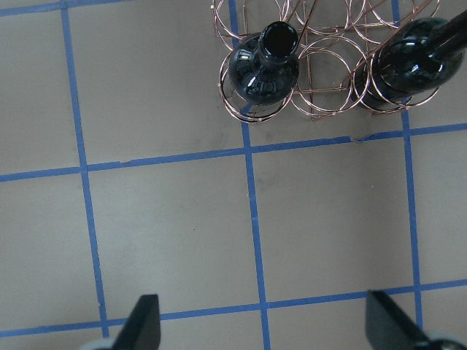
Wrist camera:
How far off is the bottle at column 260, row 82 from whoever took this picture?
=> 31.8 centimetres.
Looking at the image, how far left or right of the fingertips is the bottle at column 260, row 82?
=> Right by 1.1 centimetres.
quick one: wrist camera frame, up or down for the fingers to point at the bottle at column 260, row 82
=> Up.
